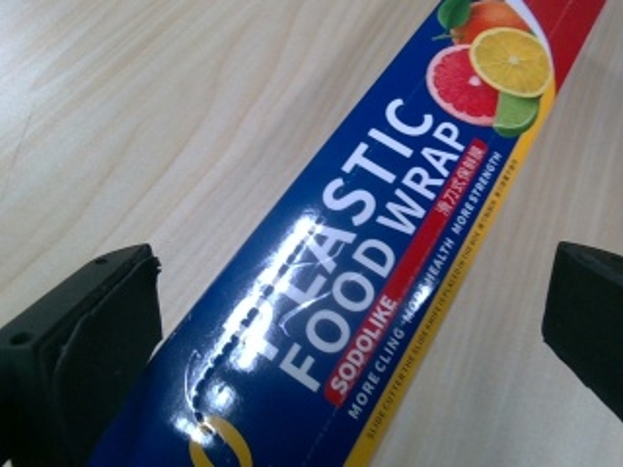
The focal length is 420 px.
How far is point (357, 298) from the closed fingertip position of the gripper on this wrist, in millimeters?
13

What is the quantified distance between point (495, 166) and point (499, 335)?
70 mm

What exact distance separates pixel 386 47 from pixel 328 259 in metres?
0.14

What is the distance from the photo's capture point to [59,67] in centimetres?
17.9

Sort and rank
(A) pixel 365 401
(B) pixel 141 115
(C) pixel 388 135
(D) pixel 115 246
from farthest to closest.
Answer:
1. (B) pixel 141 115
2. (D) pixel 115 246
3. (C) pixel 388 135
4. (A) pixel 365 401

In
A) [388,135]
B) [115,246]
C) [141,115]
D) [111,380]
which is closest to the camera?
[111,380]

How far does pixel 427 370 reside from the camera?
5.89 inches

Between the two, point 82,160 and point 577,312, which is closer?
point 577,312

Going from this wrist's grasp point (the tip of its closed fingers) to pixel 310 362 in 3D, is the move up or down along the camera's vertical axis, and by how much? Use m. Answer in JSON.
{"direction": "down", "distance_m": 0.022}

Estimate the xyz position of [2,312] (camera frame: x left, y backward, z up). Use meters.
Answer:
(0.103, -0.139, -0.026)

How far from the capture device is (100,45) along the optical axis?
0.19m

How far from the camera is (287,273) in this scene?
104mm

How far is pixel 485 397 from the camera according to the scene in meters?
0.15

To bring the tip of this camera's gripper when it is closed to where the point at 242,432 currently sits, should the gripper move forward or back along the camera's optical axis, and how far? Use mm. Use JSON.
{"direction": "back", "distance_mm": 23}

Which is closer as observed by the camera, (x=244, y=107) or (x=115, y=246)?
(x=115, y=246)

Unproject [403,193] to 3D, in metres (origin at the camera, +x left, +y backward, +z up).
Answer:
(-0.025, -0.115, 0.011)

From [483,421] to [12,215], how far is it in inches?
7.20

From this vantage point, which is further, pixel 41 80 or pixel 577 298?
pixel 41 80

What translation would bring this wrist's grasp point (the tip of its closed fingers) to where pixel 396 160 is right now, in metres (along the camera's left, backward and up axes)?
(-0.015, -0.005, 0.028)

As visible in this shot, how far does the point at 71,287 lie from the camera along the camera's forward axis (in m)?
0.07

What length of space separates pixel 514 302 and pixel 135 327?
0.460 ft

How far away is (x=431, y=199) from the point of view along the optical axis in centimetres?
11.5

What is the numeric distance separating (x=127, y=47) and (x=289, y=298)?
15.2 centimetres

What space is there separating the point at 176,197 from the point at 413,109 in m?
0.09

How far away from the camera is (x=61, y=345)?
0.06 meters

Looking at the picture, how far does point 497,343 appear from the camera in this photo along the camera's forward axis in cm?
15.6

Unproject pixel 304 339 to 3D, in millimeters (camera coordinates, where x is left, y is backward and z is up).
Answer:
(2, -99, -25)
